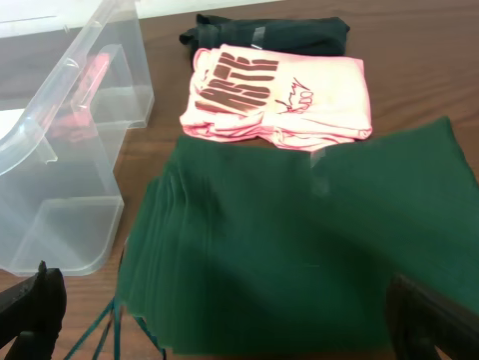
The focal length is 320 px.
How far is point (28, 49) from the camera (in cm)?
53.1
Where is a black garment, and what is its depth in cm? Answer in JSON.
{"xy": [313, 36], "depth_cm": 38.0}
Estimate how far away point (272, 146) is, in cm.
30.8
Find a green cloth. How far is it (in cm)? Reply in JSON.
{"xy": [273, 239], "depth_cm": 21.3}
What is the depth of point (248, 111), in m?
0.30
